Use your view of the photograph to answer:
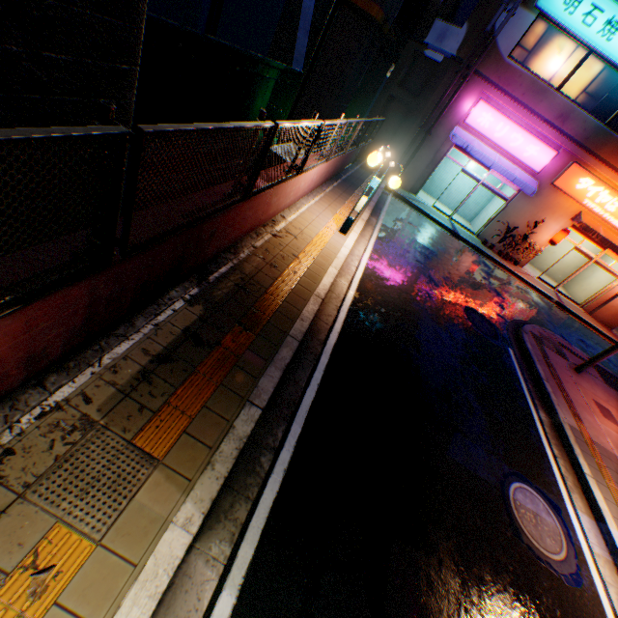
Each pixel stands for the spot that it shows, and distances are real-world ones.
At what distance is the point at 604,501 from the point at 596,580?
5.76ft

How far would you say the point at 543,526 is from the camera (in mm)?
4883

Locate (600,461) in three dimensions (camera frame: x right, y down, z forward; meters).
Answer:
(6.36, 3.32, 6.75)

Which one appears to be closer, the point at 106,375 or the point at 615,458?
the point at 106,375

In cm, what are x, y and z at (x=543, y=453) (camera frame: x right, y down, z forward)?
(478, 295, 631)

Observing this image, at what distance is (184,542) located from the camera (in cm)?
254

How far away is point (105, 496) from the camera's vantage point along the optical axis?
2.50 m

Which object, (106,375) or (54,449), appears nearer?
(54,449)

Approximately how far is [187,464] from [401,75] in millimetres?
20732

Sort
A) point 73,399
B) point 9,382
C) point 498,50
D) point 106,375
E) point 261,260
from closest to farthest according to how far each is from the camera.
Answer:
point 9,382 → point 73,399 → point 106,375 → point 261,260 → point 498,50

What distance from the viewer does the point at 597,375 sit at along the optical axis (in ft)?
35.9

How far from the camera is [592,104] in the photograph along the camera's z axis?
14.1 meters

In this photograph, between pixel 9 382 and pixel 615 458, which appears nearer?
pixel 9 382

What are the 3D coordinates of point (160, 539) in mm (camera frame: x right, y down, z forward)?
(-1188, 1846, 2477)

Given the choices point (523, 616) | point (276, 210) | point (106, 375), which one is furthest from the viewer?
point (276, 210)

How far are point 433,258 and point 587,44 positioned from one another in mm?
11154

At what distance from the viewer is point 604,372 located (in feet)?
38.2

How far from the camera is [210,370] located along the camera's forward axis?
3.74m

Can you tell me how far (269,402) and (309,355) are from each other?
3.88 feet

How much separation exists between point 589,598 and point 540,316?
1177 cm

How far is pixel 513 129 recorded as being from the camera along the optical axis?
48.9ft

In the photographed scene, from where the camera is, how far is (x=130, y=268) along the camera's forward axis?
3.14 metres

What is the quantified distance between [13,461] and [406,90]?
68.1 feet
